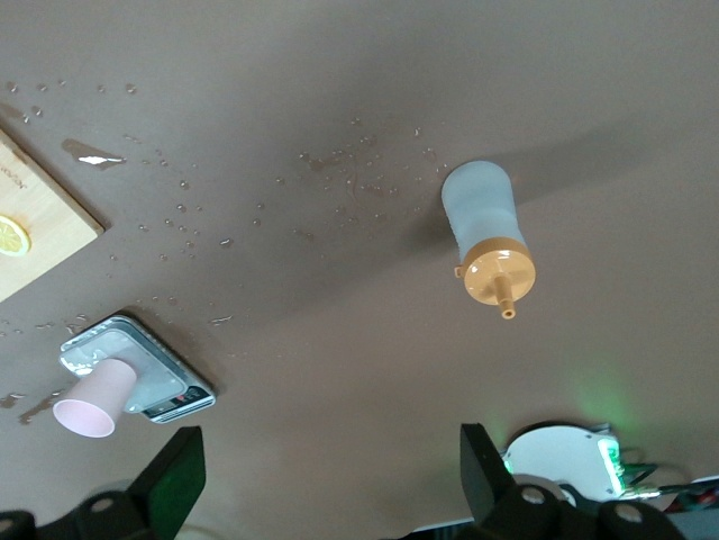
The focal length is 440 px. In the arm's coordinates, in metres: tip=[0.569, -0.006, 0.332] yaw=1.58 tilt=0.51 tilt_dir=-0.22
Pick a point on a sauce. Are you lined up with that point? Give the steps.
Sauce: pixel (487, 232)
Spot straight below the gripper: (389, 139)
Gap right in the picture ≈ 0.086 m
Gap up in the picture ≈ -0.030 m
Picture right, in the arm's axes = (cos(yaw), sin(yaw)) = (cos(1.58), sin(1.58)) = (-0.009, 1.000)
Picture up, in the arm's axes = (-sin(yaw), cos(yaw)) = (-1.000, -0.009)
Move = gap right * picture right + gap up * picture up = 0.086 * (-0.009, 1.000) + (-0.030) * (-1.000, -0.009) = (0.029, 0.086) m
Target = tip + move = (0.569, -0.006) + (0.029, 0.086) = (0.598, 0.080) m
Length of the move = sqrt(0.029^2 + 0.086^2) = 0.091 m
Lined up (within 0.02 m)? 0.091 >= 0.02, so no
